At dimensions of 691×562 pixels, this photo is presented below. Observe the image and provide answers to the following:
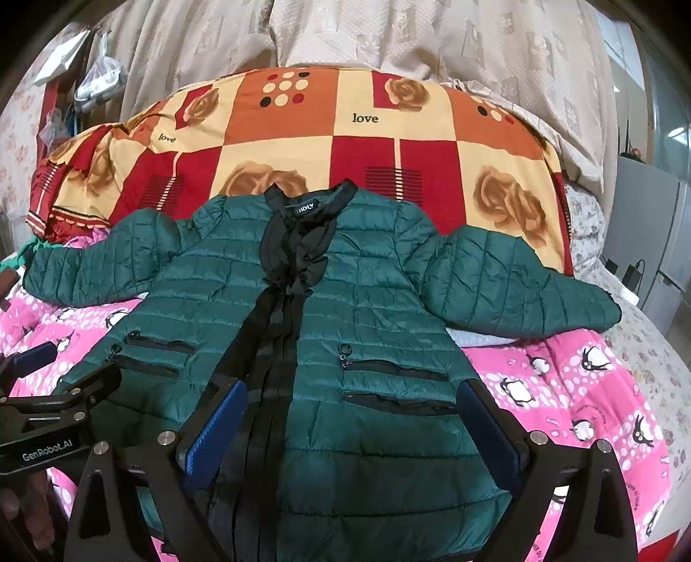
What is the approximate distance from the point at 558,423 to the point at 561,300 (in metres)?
0.219

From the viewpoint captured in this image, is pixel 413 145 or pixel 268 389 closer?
pixel 268 389

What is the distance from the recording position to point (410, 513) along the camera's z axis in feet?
0.393

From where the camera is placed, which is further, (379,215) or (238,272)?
(379,215)

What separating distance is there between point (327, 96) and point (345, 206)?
30.1 centimetres

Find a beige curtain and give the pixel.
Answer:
[432, 34]

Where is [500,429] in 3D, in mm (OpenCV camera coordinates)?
(49, 41, 69)

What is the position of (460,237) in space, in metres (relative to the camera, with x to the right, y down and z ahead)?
(0.172, -0.102, 0.373)

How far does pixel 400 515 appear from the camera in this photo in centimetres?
11.9

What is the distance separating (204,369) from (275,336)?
83mm

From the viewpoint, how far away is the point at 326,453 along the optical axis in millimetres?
151

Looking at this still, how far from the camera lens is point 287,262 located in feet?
1.266

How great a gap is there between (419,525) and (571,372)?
12.50 inches

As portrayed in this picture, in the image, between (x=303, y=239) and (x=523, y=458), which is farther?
(x=303, y=239)

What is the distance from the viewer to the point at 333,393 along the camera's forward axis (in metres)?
0.204

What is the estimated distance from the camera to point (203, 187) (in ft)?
1.566

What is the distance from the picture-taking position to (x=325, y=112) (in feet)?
1.511

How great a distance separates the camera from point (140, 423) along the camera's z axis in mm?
137
